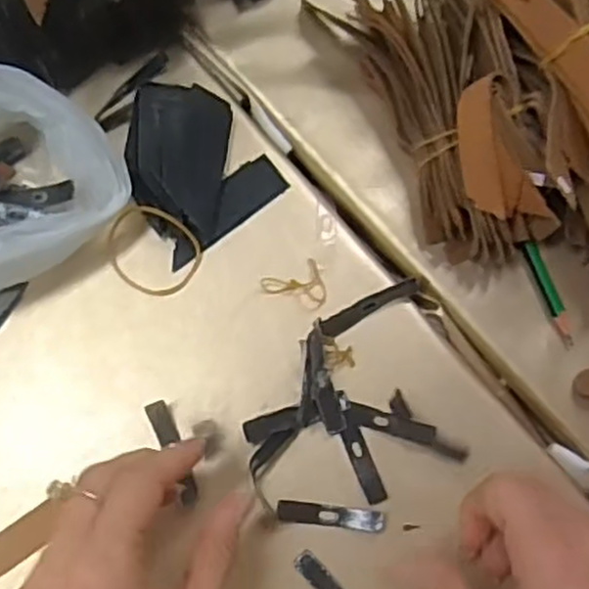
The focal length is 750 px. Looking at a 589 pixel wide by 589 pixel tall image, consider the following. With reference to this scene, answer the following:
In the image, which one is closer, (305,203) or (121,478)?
(121,478)

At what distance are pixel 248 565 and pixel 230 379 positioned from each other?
91 mm

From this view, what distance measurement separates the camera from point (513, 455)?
365 mm

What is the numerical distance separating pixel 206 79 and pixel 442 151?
0.436 feet

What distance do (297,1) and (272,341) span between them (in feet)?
0.604

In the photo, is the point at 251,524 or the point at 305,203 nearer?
the point at 251,524

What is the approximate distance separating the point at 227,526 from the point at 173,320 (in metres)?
0.117

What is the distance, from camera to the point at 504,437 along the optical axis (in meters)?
0.368

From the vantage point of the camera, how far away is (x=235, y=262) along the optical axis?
1.267ft

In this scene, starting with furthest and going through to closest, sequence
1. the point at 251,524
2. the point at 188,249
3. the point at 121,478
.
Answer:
the point at 188,249, the point at 251,524, the point at 121,478

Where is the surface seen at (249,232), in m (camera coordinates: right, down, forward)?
(-0.023, -0.030, 0.390)

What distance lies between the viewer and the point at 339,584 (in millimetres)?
348

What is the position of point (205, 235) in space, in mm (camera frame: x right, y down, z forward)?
(-45, -28, 384)

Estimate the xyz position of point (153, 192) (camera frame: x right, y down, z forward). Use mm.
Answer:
(-69, -48, 375)

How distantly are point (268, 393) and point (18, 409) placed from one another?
12.3 centimetres

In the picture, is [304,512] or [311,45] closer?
[304,512]

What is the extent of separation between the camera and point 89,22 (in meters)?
0.374

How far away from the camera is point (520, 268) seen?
0.388m

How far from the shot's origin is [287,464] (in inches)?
14.29

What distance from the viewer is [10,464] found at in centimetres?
35.4

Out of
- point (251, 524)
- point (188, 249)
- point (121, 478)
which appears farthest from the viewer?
point (188, 249)

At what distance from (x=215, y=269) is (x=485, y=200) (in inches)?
5.37

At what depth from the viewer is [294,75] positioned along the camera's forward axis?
16.11 inches
